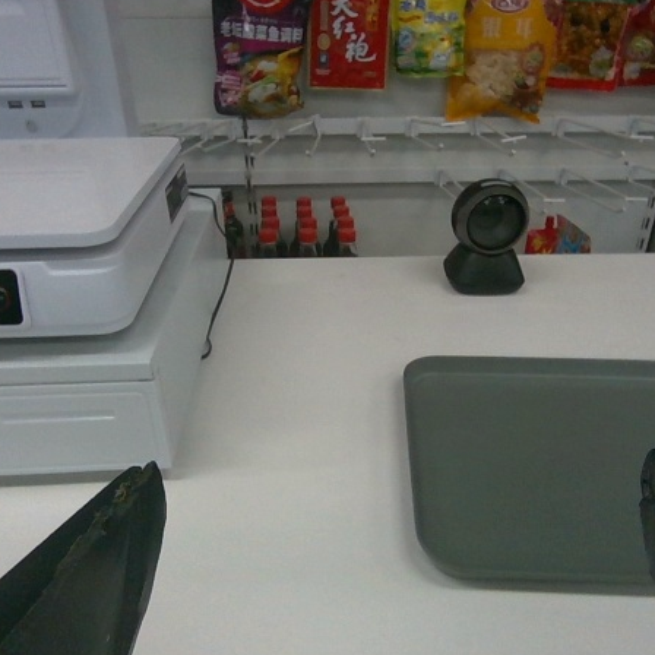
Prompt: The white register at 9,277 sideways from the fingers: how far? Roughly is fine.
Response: About 21 cm to the left.

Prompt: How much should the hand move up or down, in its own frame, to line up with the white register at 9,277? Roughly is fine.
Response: It's 8 cm down in the gripper's frame.

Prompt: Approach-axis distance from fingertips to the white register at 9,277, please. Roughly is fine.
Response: Something like 26 cm.

